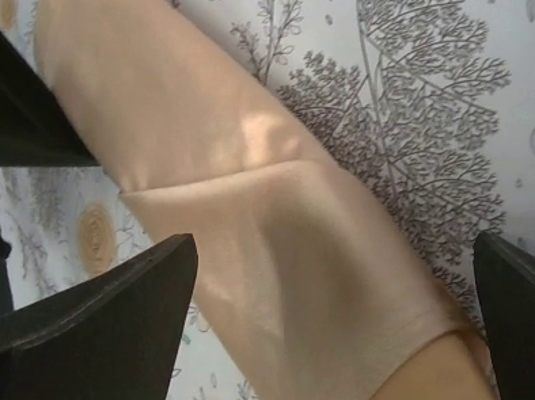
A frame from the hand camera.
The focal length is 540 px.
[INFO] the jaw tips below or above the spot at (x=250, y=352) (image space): above
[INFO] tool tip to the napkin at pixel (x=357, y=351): 29 mm
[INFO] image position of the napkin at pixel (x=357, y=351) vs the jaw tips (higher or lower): lower
